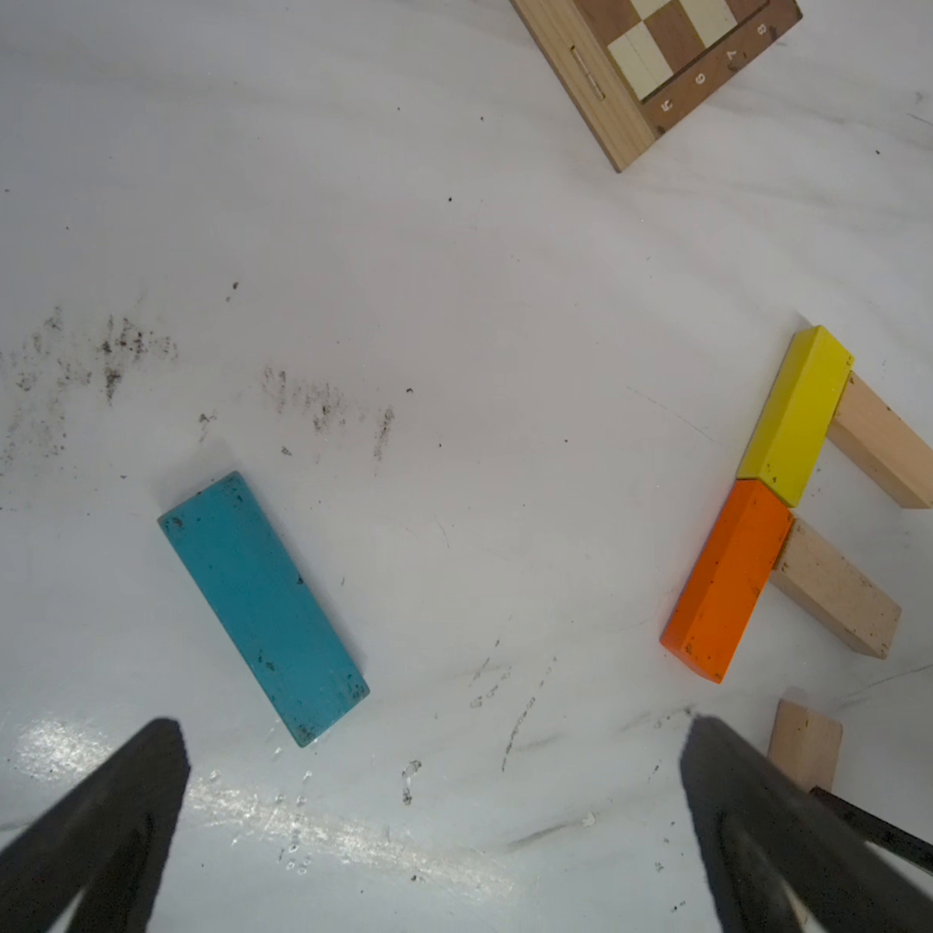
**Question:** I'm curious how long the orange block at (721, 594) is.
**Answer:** 90 mm.

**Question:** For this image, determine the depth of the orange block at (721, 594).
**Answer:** 243 mm.

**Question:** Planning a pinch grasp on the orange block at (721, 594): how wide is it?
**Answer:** 33 mm.

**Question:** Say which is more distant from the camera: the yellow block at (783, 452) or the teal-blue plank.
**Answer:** The yellow block.

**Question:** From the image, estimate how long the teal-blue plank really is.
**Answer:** 88 mm.

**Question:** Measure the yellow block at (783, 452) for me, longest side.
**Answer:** 88 mm.

